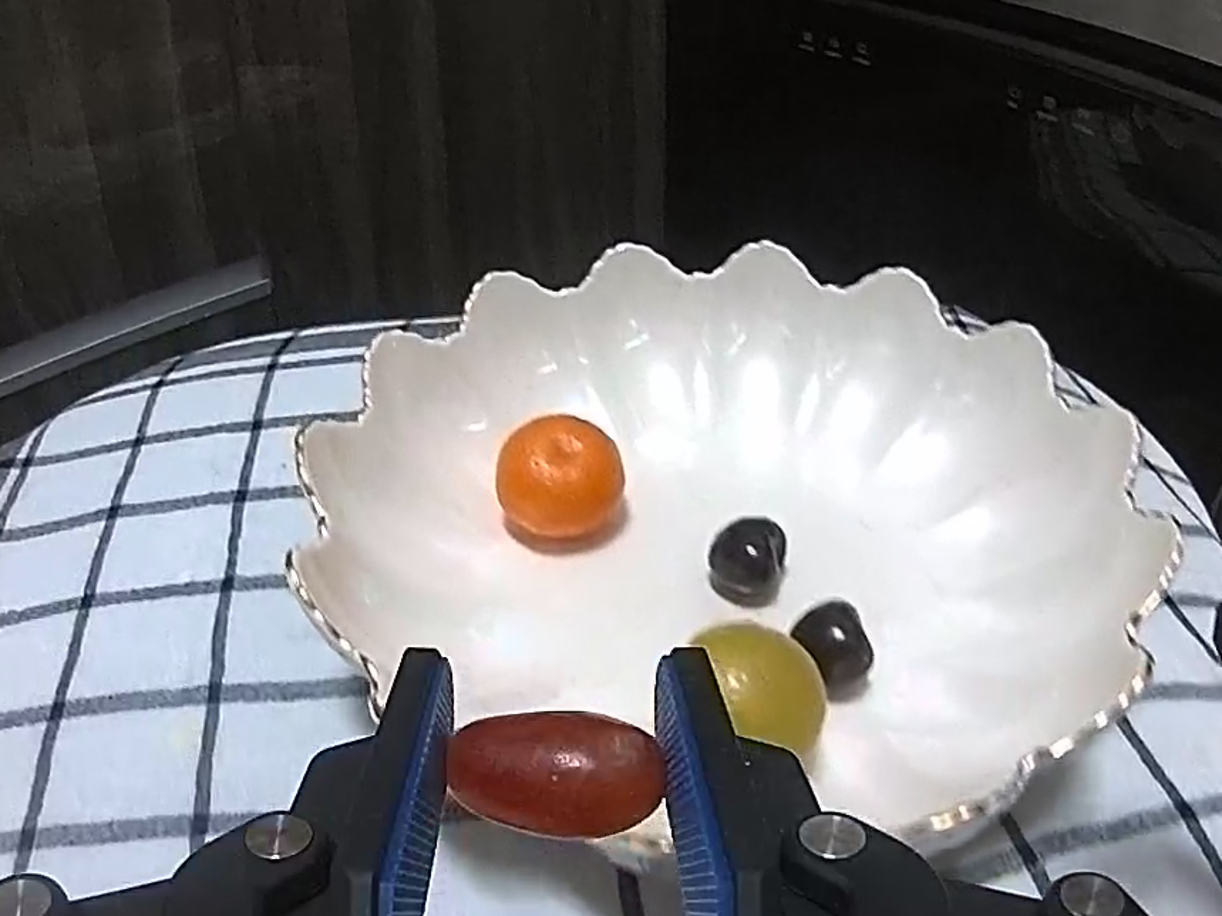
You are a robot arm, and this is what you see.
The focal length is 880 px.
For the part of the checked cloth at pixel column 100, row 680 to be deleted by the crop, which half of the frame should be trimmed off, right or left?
left
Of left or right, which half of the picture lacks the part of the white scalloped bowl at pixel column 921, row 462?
left
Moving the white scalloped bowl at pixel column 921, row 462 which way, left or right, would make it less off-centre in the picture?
left
